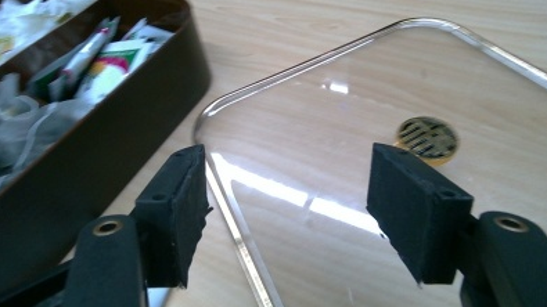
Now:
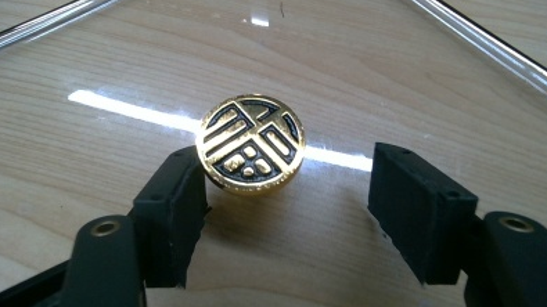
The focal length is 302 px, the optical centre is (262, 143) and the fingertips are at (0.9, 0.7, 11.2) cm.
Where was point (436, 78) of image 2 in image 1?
[540, 121]
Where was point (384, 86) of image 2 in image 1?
[500, 123]
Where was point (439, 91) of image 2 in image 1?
[543, 130]
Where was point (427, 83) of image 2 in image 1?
[533, 124]
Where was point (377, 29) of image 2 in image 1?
[492, 88]
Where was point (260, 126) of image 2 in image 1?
[432, 132]
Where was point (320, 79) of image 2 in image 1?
[454, 116]
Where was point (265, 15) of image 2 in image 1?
[412, 77]
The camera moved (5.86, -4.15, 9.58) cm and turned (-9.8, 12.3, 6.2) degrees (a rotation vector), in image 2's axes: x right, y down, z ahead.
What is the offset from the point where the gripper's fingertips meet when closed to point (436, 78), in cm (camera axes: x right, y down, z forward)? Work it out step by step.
Same point in image 1: (540, 121)
Lens distortion: small
Without the rotation = (540, 121) rotated by (9.8, -12.3, -6.2) degrees = (439, 52)
Disparity in y = 52 - 78 = -26 px
Pixels from centre = 52 - 143 = -91 px
Depth = (focal length × move down - pixels from centre × move ahead) / disparity = (302 × (-4.15) - (-91) × 9.58) / (-26) = (-1253.3 - (-871.78)) / (-26) = -381.52 / (-26) = 14.7 cm
Right of the camera = (x - centre x) × depth / focal length = (436 - 262) × 14.7 / 302 = 8.5 cm
Down from the camera = (y - centre y) × depth / focal length = (78 - 143) × 14.7 / 302 = -3.2 cm
From the fingertips = (right, down, depth) - fingertips = (8.5, -3.2, 14.7) - (0.9, 0.7, 11.2) = (7.6, -3.9, 3.5) cm
If I closed now, would that point be between the fingertips? no
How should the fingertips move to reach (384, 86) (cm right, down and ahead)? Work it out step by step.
Same point in image 1: (500, 123)
Lens distortion: small
Without the rotation = (500, 123) rotated by (9.8, -12.3, -6.2) degrees = (409, 56)
Disparity in y = 56 - 86 = -30 px
Pixels from centre = 56 - 143 = -87 px
Depth = (focal length × move down - pixels from centre × move ahead) / disparity = (302 × (-4.15) - (-87) × 9.58) / (-30) = (-1253.3 - (-833.46)) / (-30) = -419.84 / (-30) = 14.0 cm
Right of the camera = (x - centre x) × depth / focal length = (384 - 262) × 14.0 / 302 = 5.7 cm
Down from the camera = (y - centre y) × depth / focal length = (86 - 143) × 14.0 / 302 = -2.6 cm
From the fingertips = (right, down, depth) - fingertips = (5.7, -2.6, 14.0) - (0.9, 0.7, 11.2) = (4.8, -3.3, 2.8) cm
If I closed now, would that point be between the fingertips? no
